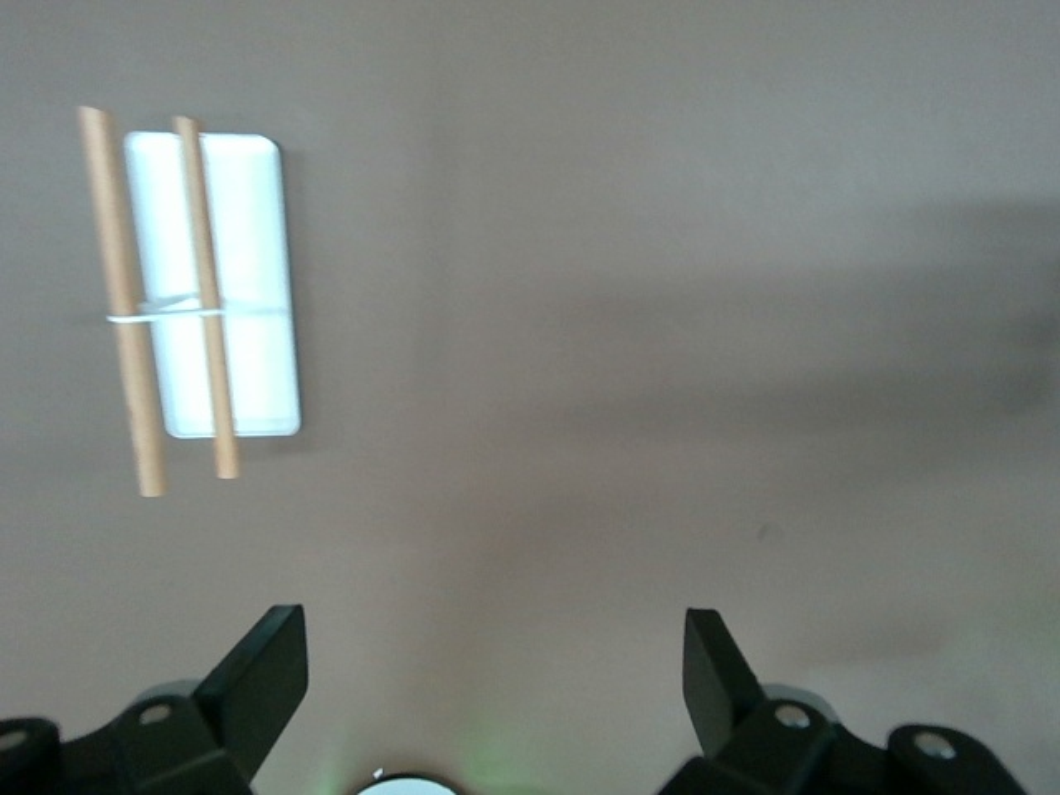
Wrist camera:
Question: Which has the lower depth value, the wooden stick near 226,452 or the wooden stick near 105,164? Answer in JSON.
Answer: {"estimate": "wooden stick near 105,164"}

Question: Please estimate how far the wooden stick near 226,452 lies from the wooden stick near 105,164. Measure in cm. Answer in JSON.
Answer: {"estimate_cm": 20}

